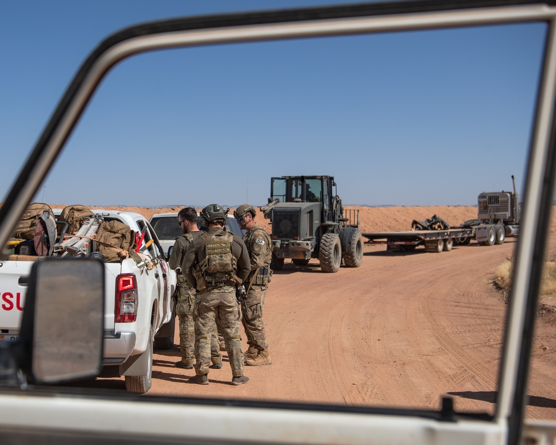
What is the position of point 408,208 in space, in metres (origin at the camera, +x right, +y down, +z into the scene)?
(15.57, -1.69, 64.81)

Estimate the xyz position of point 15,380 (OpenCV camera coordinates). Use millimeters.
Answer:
(-694, 417, 1436)

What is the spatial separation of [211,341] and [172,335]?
4.46ft

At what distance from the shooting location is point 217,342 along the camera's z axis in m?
6.87

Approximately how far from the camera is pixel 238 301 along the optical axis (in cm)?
648

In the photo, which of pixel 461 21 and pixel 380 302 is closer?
pixel 461 21

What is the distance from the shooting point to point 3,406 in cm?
143

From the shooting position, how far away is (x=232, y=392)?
5738mm

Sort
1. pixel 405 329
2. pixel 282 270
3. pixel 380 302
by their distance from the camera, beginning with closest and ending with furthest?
1. pixel 405 329
2. pixel 380 302
3. pixel 282 270

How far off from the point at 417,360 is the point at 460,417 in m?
5.81

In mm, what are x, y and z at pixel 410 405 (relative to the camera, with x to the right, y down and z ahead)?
(1263, 1747, 5191)

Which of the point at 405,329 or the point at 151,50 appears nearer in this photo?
the point at 151,50

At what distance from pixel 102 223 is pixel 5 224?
409cm

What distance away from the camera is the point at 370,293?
12.7 meters

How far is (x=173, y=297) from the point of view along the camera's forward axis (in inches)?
291

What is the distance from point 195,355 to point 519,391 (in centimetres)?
503

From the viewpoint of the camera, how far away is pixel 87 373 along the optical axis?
1.42 m

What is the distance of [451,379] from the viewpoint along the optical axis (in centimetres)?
604

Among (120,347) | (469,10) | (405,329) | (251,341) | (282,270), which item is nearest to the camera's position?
(469,10)

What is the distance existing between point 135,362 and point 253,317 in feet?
6.96

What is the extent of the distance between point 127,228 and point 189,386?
6.40 feet

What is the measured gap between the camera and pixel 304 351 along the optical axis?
7441 mm

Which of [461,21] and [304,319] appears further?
[304,319]
